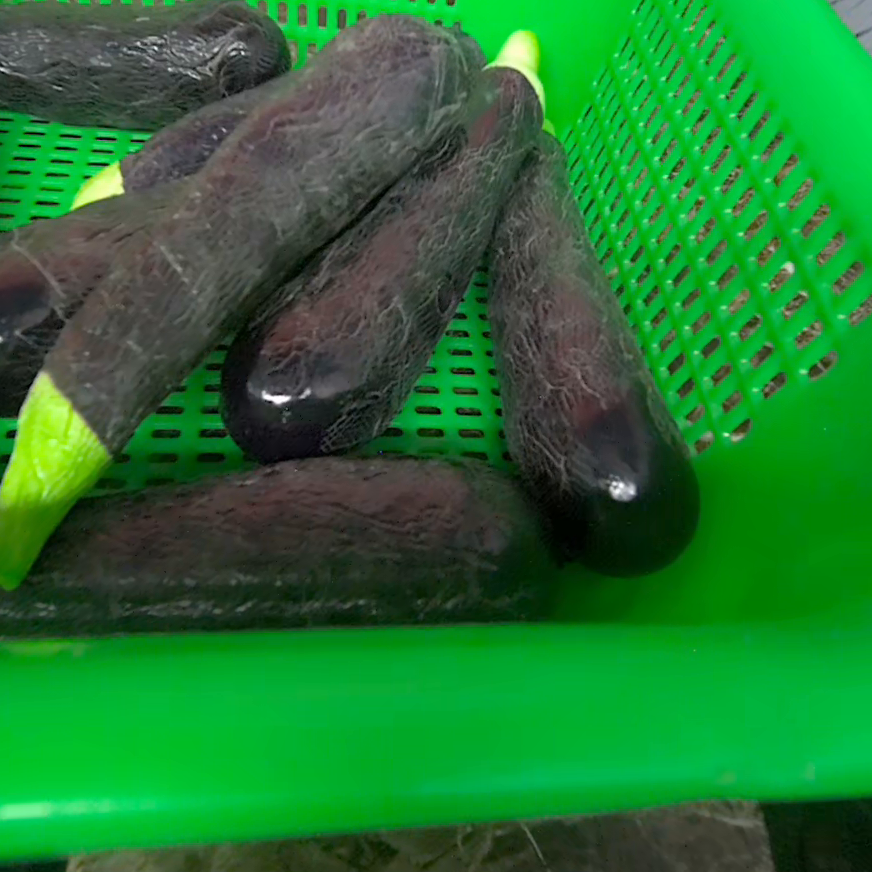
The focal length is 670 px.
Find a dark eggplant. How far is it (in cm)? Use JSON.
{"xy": [595, 441], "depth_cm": 14.2}
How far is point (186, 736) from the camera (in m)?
0.06
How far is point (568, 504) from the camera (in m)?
0.14
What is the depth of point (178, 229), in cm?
14.1
